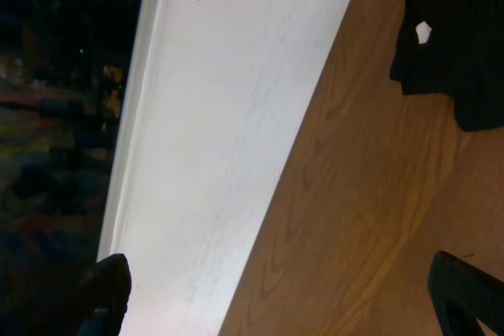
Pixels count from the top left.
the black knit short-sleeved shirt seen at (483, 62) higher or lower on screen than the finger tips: Higher
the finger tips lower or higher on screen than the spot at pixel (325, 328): Higher
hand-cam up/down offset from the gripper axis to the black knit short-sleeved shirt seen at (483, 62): Up: 1.3 inches
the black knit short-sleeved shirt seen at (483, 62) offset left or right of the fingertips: Right: 10.5 inches
